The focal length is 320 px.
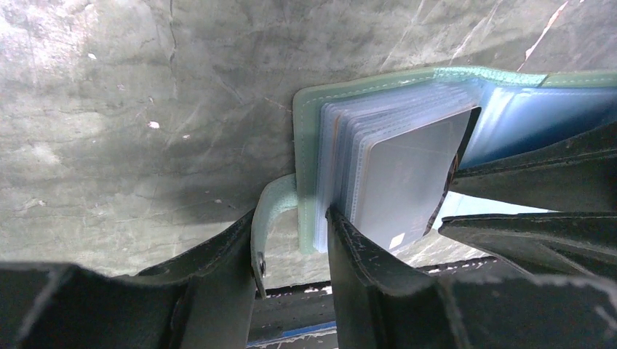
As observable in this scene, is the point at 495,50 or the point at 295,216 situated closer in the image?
the point at 495,50

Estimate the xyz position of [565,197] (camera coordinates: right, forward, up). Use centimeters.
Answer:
(11.3, 13.6, -0.9)

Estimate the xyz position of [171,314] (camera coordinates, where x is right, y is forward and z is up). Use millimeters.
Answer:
(-22, 51, -22)

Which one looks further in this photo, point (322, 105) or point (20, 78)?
point (322, 105)

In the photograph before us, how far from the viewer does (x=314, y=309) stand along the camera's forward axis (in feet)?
0.799

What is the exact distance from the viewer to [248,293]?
11.2 centimetres

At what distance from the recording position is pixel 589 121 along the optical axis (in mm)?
142

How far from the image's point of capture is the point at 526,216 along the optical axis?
121 mm

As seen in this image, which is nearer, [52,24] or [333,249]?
[52,24]

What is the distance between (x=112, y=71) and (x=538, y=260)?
17.3 cm

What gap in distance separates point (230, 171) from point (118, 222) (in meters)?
0.050

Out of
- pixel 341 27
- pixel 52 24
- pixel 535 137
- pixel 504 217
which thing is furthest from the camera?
pixel 535 137

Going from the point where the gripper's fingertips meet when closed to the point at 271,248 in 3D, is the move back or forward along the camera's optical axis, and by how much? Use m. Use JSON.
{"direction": "forward", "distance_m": 0.024}

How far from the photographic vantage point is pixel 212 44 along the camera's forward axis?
0.094 metres

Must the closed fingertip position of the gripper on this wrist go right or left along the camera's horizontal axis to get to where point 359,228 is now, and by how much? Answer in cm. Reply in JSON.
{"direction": "right", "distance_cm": 3.0}

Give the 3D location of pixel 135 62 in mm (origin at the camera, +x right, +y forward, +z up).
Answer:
(-50, 90, 33)

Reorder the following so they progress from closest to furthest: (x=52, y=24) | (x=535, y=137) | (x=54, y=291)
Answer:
1. (x=54, y=291)
2. (x=52, y=24)
3. (x=535, y=137)

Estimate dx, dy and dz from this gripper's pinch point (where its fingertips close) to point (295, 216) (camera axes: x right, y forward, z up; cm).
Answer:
(0.0, 1.3, -0.3)

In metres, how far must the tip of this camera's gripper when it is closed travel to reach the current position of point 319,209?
0.014

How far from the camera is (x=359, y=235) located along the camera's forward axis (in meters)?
0.104

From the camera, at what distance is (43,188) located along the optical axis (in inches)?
4.21

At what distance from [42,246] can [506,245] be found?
0.189 meters

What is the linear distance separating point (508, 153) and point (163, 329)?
6.36 inches

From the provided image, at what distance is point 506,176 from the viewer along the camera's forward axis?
13.6 cm

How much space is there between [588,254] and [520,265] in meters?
0.028

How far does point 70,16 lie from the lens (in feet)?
0.257

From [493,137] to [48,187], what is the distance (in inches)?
7.15
